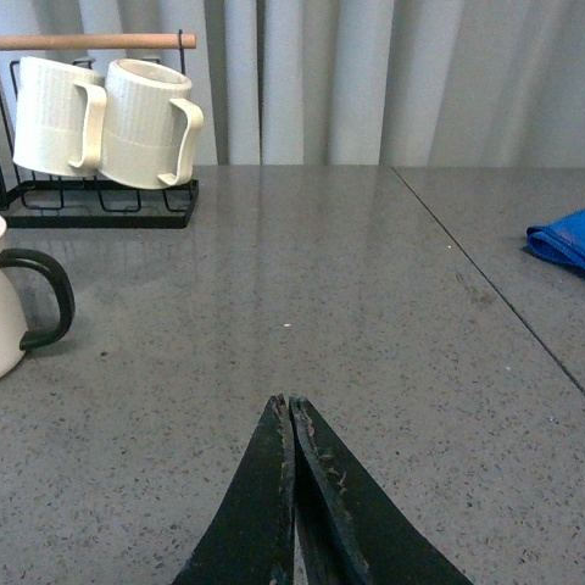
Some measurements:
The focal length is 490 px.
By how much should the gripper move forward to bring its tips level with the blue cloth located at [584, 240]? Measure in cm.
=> 30.7
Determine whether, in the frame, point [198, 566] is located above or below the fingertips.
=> below
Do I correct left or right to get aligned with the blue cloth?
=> right
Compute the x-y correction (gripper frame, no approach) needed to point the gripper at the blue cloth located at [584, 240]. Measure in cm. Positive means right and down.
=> [29.4, 9.4]
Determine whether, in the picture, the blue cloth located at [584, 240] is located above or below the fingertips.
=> above
